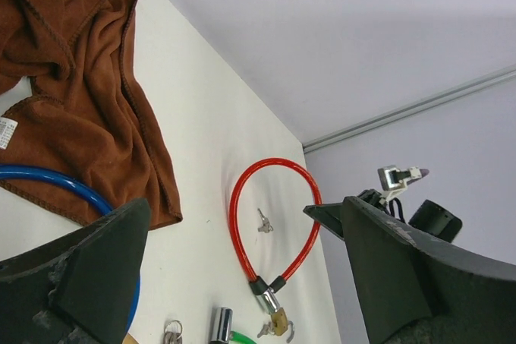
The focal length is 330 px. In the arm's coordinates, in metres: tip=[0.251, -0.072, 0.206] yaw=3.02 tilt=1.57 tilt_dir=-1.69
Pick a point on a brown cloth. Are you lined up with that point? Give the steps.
Brown cloth: pixel (42, 29)
Spot straight below the gripper: (11, 286)
Offset right in the image ≈ -0.082 m (measured parallel to the ground, though from here the point appears right of the landing spot)
Offset up in the image ≈ 0.178 m
Image right, in the arm's axes = (cos(yaw), sin(yaw)) = (cos(3.02), sin(3.02)) = (-0.993, 0.121)
Image up, in the arm's axes = (-sin(yaw), cos(yaw)) = (-0.121, -0.993)
Move = offset right × image right + offset up × image up = -0.082 × (-0.993, 0.121) + 0.178 × (-0.121, -0.993) = (0.060, -0.187) m
Goal = tip + move = (0.251, -0.072) + (0.060, -0.187) = (0.311, -0.259) m
Length of the move = √(0.060² + (-0.187)²) = 0.196 m
Lined up (within 0.02 m)? 0.196 ≥ 0.02, so no
